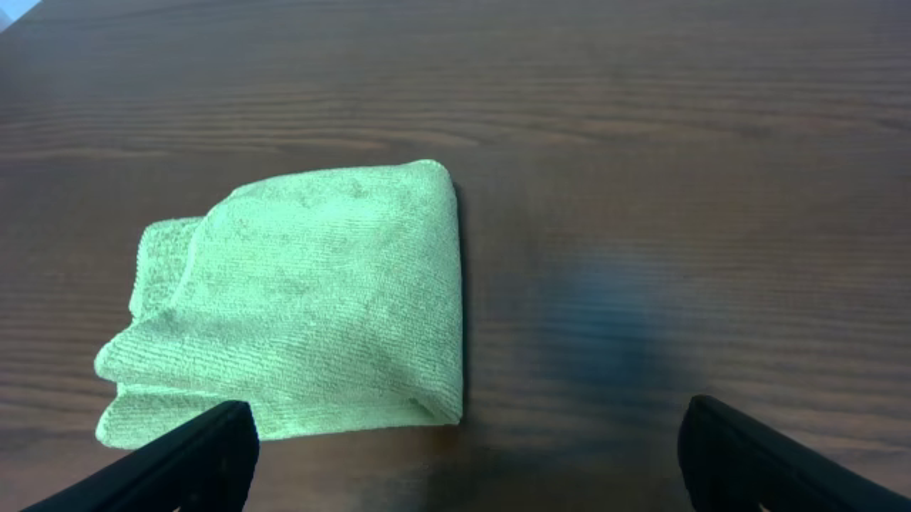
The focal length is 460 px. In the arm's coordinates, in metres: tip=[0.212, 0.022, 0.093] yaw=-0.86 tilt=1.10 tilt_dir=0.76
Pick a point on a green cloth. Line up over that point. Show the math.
Green cloth: at (295, 303)
Where the gripper would land: (480, 502)
Offset right in the picture ≈ -0.073 m
Offset up in the picture ≈ 0.068 m
Picture right, in the arm's axes = (cos(yaw), sin(yaw)) = (cos(-0.86), sin(-0.86)) = (0.652, -0.758)
Picture up, in the arm's axes = (-sin(yaw), cos(yaw)) = (0.758, 0.652)
Move = offset right × picture right + offset up × picture up = -0.073 × (0.652, -0.758) + 0.068 × (0.758, 0.652) = (0.004, 0.100) m
Target = tip + move = (0.212, 0.022) + (0.004, 0.100) = (0.216, 0.122) m
Length of the move = √(0.004² + 0.100²) = 0.100 m
Lined up before the move (within 0.02 m)? 0.100 ≥ 0.02, so no
